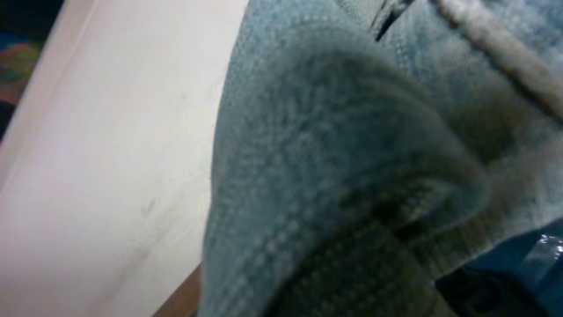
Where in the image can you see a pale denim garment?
[334, 176]

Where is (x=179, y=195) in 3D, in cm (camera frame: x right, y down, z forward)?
(-18.8, 6.5, 51.9)

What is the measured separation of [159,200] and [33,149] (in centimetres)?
19.5

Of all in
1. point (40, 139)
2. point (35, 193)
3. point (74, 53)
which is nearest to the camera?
point (74, 53)

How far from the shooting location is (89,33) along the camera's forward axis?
1.109 feet

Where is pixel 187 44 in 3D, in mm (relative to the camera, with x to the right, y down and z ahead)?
(-125, -151, 375)

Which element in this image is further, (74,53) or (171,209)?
(171,209)

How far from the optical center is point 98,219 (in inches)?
19.87

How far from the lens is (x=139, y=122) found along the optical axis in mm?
421

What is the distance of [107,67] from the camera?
0.366m

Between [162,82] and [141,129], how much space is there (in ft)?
0.271

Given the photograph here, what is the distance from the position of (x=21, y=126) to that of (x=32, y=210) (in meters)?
0.162

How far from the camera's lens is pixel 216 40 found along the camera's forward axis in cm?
38.1

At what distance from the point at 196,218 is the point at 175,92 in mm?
265

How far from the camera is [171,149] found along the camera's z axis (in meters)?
0.461

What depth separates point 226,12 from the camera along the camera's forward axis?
0.365 meters

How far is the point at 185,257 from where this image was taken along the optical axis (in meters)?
0.621

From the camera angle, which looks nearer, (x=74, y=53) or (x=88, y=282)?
(x=74, y=53)
